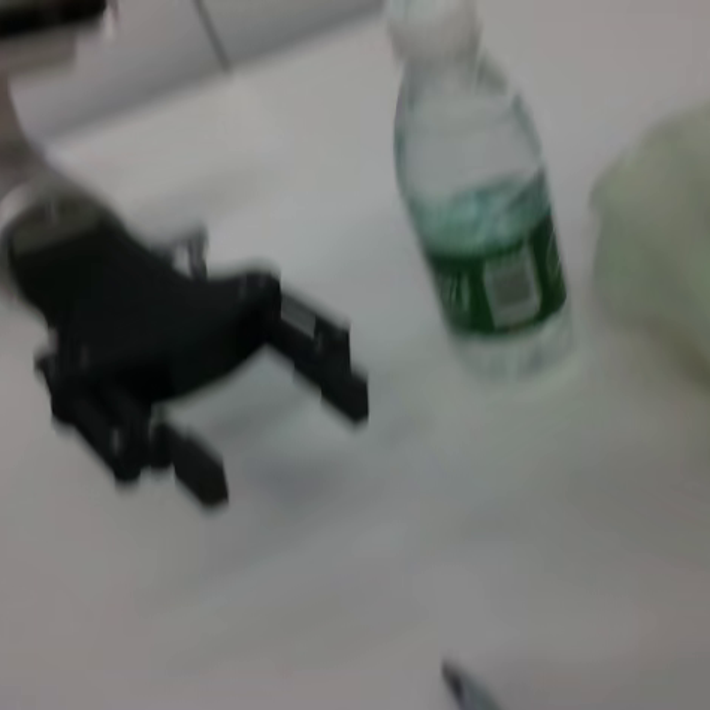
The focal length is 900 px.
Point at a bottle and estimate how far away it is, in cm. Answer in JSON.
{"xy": [471, 175], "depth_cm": 34.4}
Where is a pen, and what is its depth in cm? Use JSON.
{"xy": [474, 694], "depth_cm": 30.3}
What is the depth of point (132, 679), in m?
0.348
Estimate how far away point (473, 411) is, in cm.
40.6
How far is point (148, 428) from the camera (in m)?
0.292
